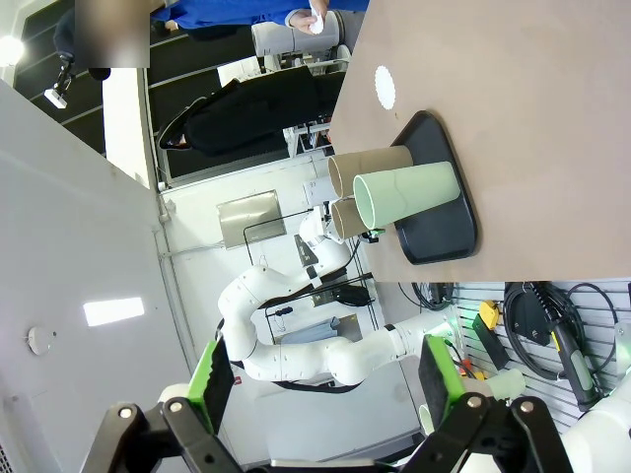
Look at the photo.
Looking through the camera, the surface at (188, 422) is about 81 millimeters away.
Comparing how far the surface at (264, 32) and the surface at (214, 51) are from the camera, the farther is the surface at (214, 51).
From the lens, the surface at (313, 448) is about 3928 millimeters away.
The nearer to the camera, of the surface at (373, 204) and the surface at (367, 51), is the surface at (373, 204).
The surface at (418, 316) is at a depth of 1057 millimeters.
